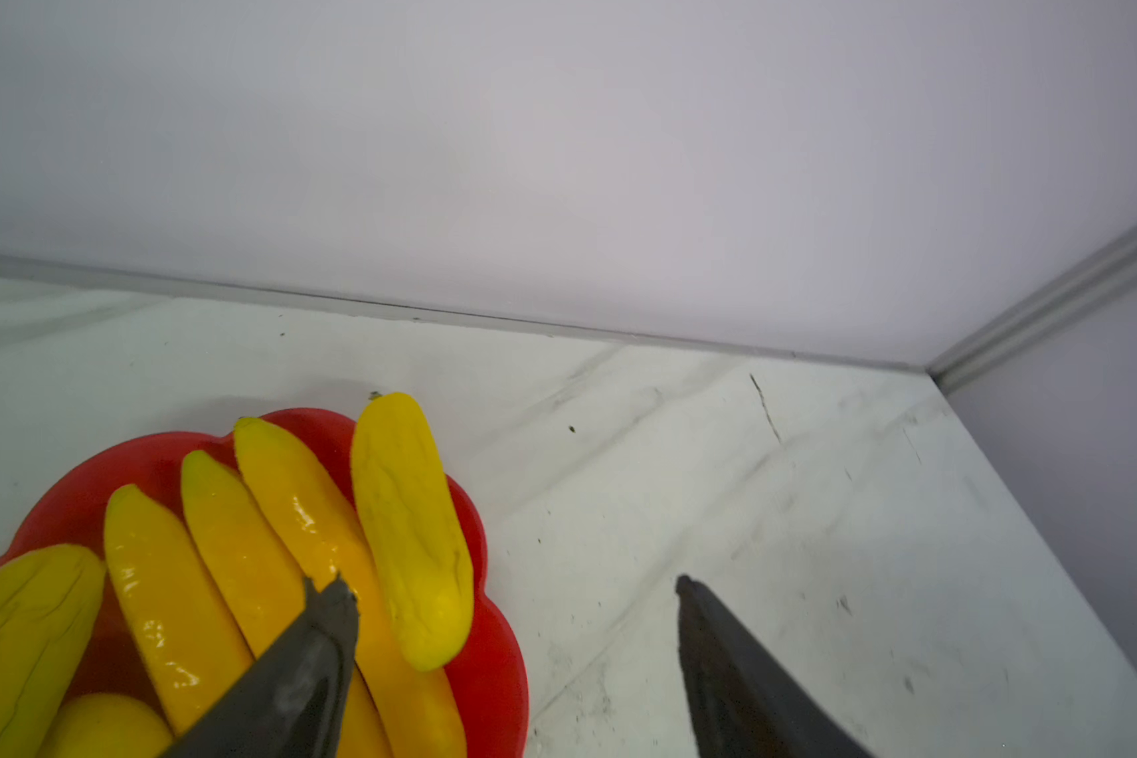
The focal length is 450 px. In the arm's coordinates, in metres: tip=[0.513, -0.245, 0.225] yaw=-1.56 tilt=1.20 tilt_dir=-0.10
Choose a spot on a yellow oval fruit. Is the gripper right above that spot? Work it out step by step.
Yellow oval fruit: pixel (407, 513)
Going straight down, the gripper lands at: (433, 699)
Error right in the picture ~ -0.024 m
Error up in the picture ~ 0.062 m
Picture right, in the arm's axes = (cos(yaw), sin(yaw)) = (cos(-1.56), sin(-1.56)) = (0.011, -1.000)
Picture up, in the arm's axes = (-sin(yaw), cos(yaw)) = (1.000, 0.011)
Move = error right * picture right + error up * picture up = -0.024 * (0.011, -1.000) + 0.062 * (1.000, 0.011) = (0.062, 0.025) m
Target = tip + move = (0.513, -0.245) + (0.062, 0.025) = (0.575, -0.220) m
Distance to move = sqrt(0.062**2 + 0.025**2) = 0.067 m
Lined up (within 0.02 m)? 0.067 >= 0.02, so no
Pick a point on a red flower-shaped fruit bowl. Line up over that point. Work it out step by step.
Red flower-shaped fruit bowl: pixel (66, 518)
Going straight down, the gripper lands at: (433, 699)
Error right in the picture ~ -0.175 m
Error up in the picture ~ 0.061 m
Picture right, in the arm's axes = (cos(yaw), sin(yaw)) = (cos(-1.56), sin(-1.56)) = (0.011, -1.000)
Picture up, in the arm's axes = (-sin(yaw), cos(yaw)) = (1.000, 0.011)
Move = error right * picture right + error up * picture up = -0.175 * (0.011, -1.000) + 0.061 * (1.000, 0.011) = (0.059, 0.176) m
Target = tip + move = (0.513, -0.245) + (0.059, 0.176) = (0.572, -0.069) m
Distance to move = sqrt(0.059**2 + 0.176**2) = 0.186 m
Already lined up (within 0.02 m)? 0.186 >= 0.02, so no
